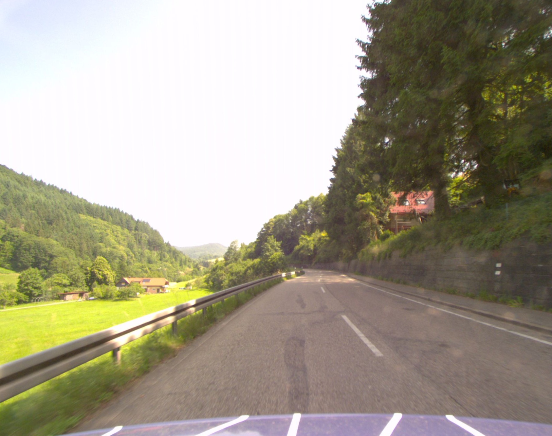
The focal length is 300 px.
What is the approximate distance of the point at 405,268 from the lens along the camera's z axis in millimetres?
19335

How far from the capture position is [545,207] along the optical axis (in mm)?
9634

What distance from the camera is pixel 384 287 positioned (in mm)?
18945

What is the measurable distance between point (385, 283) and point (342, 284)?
3680mm

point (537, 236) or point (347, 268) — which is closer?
point (537, 236)

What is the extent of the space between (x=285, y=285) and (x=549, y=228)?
17525 mm

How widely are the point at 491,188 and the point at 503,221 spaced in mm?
3895

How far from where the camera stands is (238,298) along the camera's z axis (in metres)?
11.9

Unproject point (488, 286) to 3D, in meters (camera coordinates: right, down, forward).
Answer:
(7.65, 2.42, 9.85)

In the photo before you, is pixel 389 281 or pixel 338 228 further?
pixel 338 228

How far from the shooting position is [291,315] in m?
9.57

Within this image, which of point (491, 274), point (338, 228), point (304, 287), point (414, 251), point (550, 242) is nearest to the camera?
point (550, 242)

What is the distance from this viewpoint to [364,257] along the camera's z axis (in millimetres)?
38985

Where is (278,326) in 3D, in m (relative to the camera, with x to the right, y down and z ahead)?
(0.10, 2.96, 7.82)

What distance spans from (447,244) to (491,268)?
13.1 ft

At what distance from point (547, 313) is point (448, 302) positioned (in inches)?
164

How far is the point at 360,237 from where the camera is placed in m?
47.4

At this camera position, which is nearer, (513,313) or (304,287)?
(513,313)

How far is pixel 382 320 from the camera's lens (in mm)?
8502

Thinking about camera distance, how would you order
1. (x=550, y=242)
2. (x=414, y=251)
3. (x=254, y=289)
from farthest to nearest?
1. (x=414, y=251)
2. (x=254, y=289)
3. (x=550, y=242)

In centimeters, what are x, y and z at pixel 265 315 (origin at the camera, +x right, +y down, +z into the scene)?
(-32, 324, 955)

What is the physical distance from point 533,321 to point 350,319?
15.9ft

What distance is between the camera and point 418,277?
53.9ft
